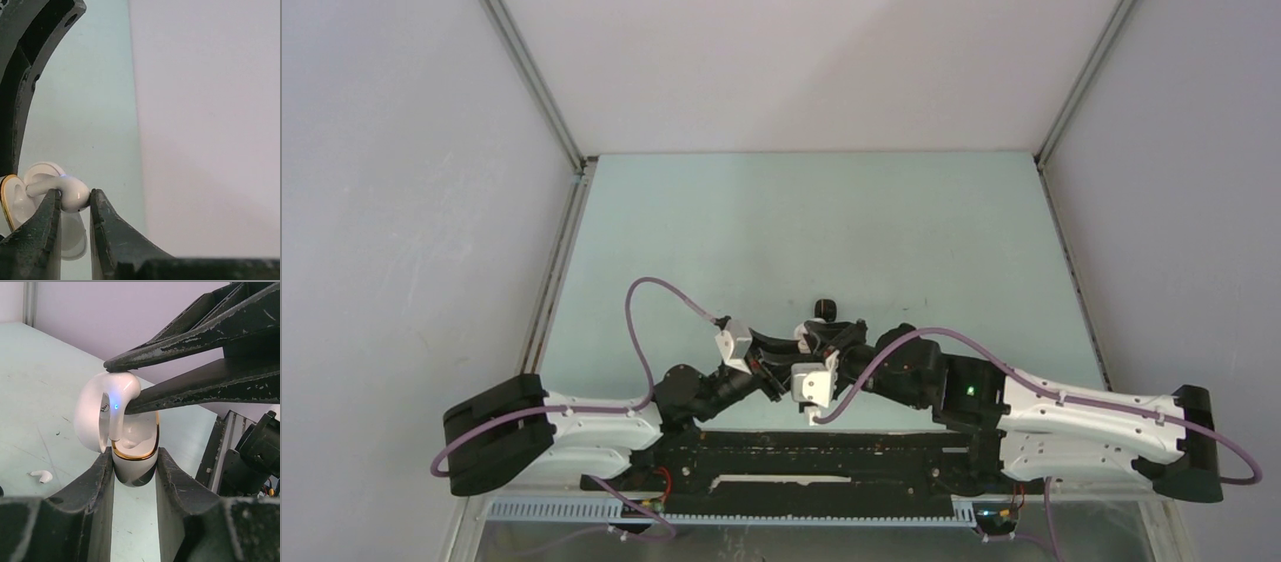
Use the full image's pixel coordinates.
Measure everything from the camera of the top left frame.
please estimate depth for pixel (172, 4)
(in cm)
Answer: Around 83.3 centimeters
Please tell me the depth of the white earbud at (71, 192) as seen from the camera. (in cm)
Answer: Around 13.5 centimeters
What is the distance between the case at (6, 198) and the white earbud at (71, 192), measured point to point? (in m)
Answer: Around 0.028 meters
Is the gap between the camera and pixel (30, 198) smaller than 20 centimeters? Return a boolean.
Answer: True
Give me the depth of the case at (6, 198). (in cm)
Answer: Around 12.9 centimeters
